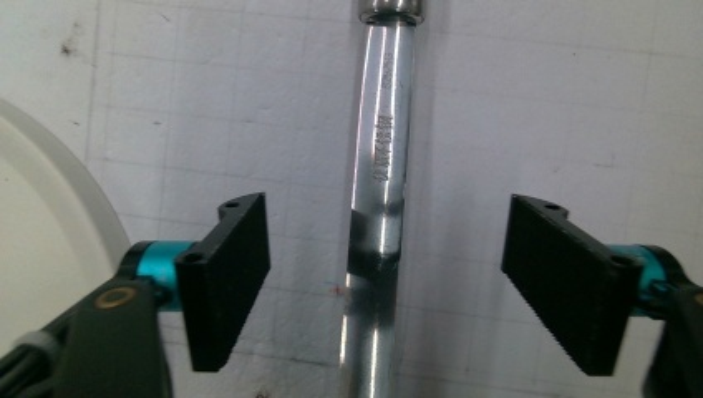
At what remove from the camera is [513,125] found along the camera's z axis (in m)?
0.127

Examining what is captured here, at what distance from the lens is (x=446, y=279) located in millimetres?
131

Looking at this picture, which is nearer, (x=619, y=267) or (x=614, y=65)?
(x=619, y=267)

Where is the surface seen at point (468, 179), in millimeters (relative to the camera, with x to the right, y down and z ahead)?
(42, -7, 129)

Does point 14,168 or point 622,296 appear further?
point 14,168

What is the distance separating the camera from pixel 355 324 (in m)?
0.113

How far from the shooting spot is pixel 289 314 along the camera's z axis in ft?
0.444

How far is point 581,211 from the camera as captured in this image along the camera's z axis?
127mm

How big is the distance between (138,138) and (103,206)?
28mm

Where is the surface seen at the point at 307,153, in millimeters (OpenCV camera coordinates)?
(-16, -17, 132)

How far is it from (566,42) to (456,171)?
0.191 feet

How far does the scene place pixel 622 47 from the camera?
123 mm

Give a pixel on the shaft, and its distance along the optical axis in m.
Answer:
(377, 206), 0.121 m

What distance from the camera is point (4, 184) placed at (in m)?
0.129

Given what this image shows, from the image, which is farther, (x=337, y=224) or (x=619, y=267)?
(x=337, y=224)

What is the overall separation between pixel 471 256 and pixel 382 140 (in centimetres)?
5.3

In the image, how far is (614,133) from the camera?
125mm

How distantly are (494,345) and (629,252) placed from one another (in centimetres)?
7.2
